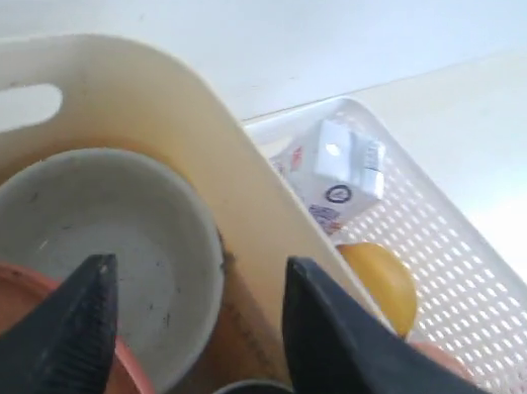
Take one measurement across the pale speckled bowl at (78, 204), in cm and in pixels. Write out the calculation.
Physical size: about 11.8 cm
Edge pixels: (12, 178), (217, 317)
Size in pixels = sqrt((217 - 12)^2 + (317 - 178)^2) = 248 px
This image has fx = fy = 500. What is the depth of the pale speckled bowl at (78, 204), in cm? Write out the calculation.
Distance from the camera = focal length * physical size / size in pixels = 500 * 11.8 / 248 = 23.8 cm
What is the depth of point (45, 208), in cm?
25.6
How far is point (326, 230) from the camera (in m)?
0.309
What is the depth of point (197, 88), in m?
0.224
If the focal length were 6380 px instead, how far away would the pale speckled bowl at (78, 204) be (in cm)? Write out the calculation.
Distance from the camera = focal length * physical size / size in pixels = 6380 * 11.8 / 248 = 303.6 cm
